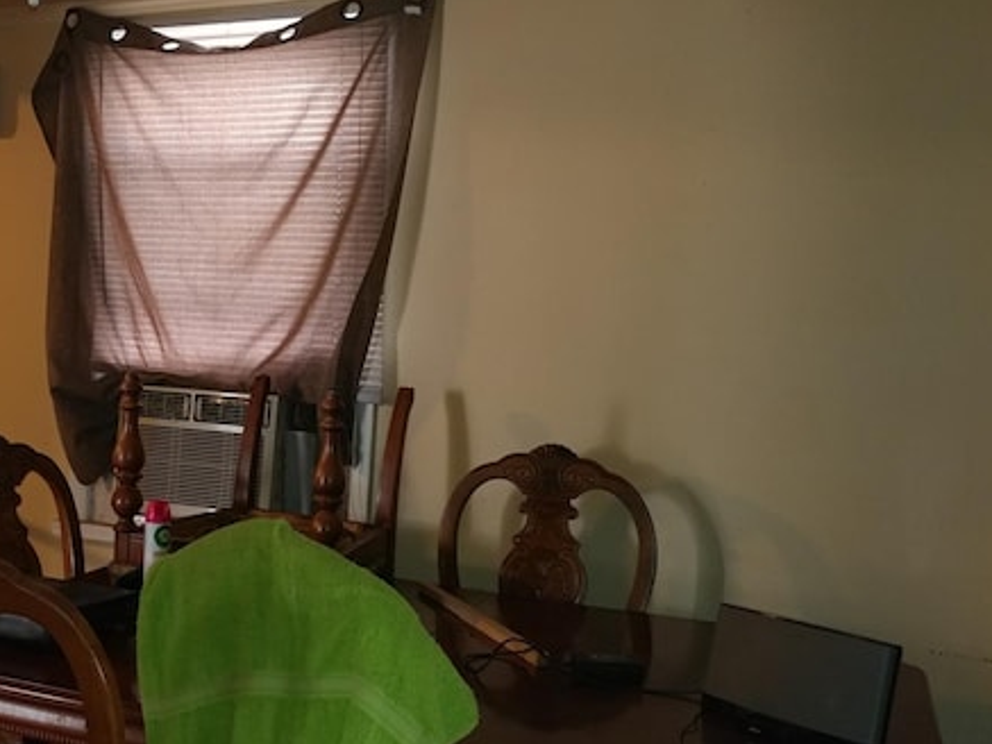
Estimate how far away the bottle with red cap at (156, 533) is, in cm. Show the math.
Opposite edges: (147, 501), (146, 574)
Physical span ≈ 13.9 cm
Apparent span = √((147 − 146)² + (574 − 501)²) = 73 px
Focal length ≈ 1180 px
Distance = focal length × physical span / apparent span = 1180 × 13.9 / 73 = 224.7 cm
